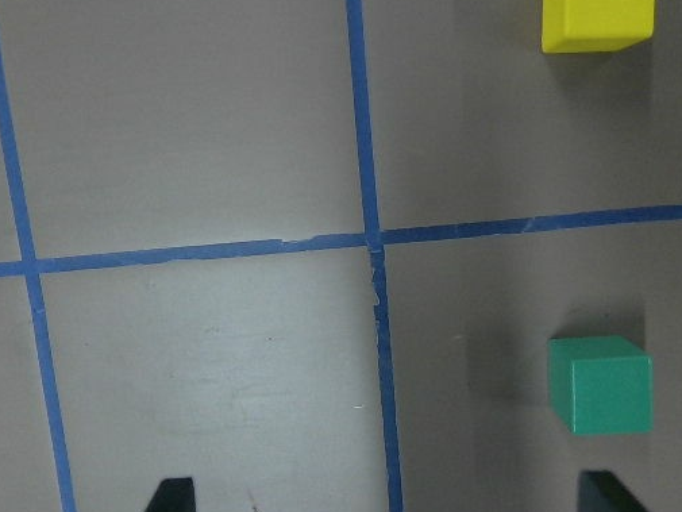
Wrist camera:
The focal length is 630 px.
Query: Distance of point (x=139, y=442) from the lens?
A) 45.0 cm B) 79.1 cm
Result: A
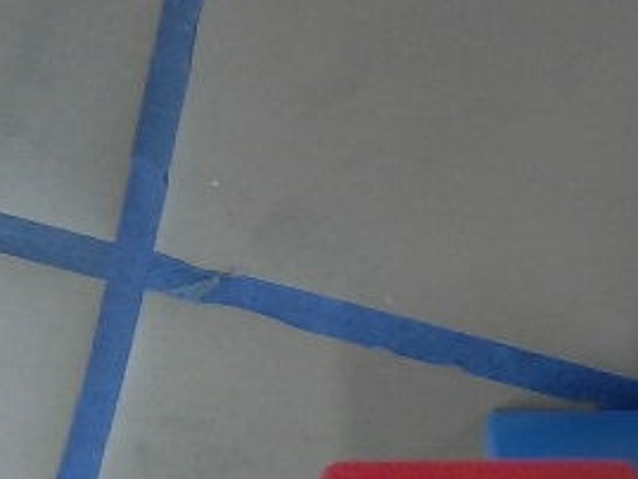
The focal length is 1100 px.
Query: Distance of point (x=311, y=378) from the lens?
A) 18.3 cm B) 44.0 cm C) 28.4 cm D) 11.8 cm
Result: C
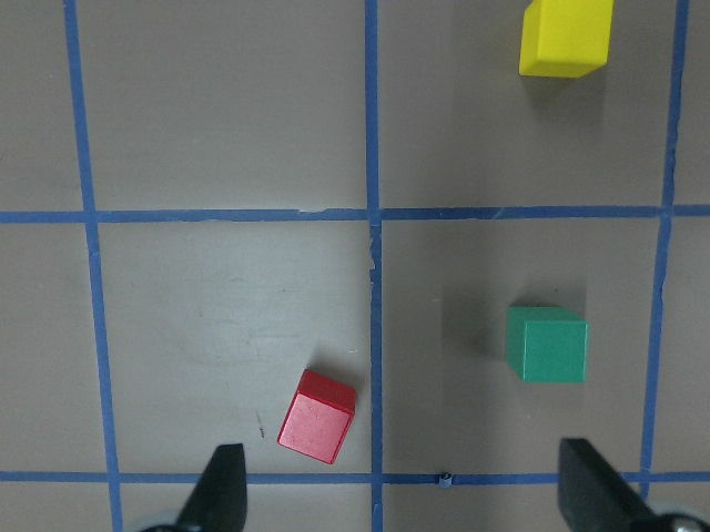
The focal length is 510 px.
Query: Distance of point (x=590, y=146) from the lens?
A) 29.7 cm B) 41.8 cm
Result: B
